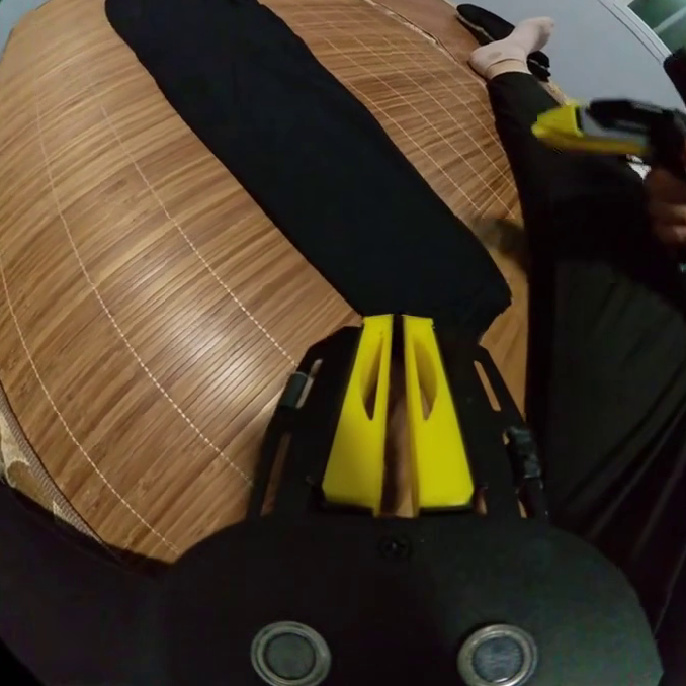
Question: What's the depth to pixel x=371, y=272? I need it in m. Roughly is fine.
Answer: 0.25 metres.

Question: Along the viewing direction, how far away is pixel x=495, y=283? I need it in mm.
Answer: 298 millimetres.

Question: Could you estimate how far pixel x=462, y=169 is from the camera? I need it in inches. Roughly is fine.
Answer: 13 inches.

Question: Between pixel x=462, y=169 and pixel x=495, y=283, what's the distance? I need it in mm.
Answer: 186 millimetres.

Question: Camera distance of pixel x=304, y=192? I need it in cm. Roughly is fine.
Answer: 25 centimetres.

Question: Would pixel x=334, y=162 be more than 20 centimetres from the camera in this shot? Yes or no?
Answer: Yes.

